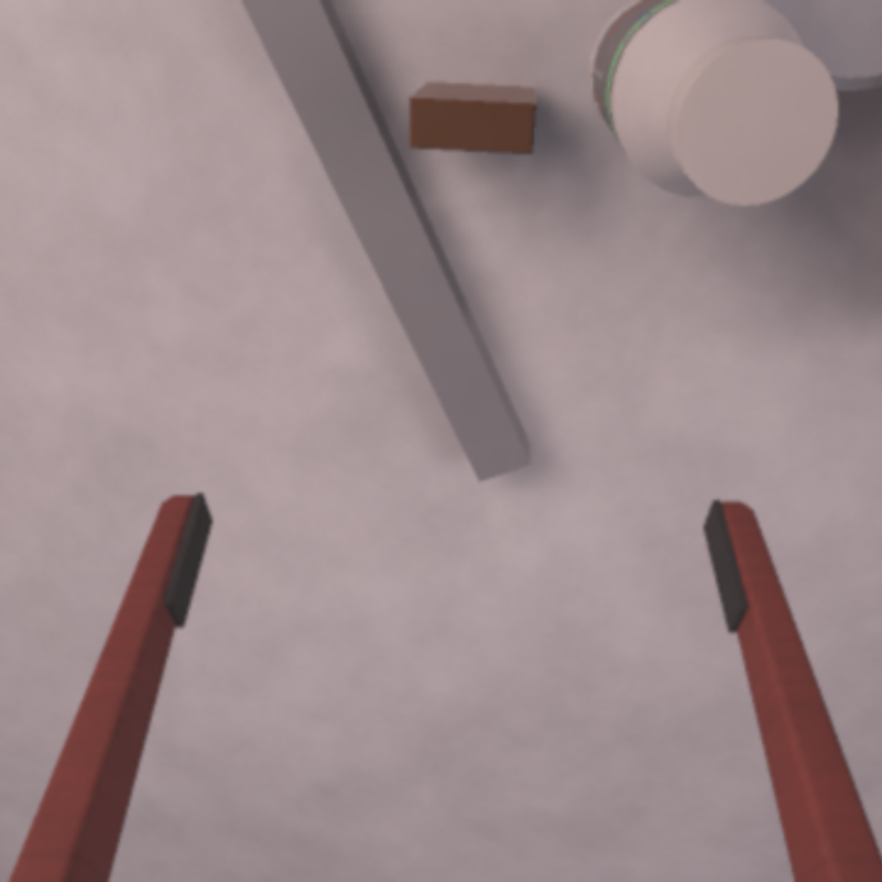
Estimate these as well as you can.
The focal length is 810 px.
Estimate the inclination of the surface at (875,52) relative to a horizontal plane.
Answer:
0°
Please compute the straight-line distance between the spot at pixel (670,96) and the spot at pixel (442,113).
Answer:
8.7 cm
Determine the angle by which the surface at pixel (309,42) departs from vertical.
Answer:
90°
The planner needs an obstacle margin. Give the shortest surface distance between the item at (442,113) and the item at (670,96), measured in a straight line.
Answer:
1.9 cm
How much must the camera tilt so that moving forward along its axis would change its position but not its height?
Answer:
61°
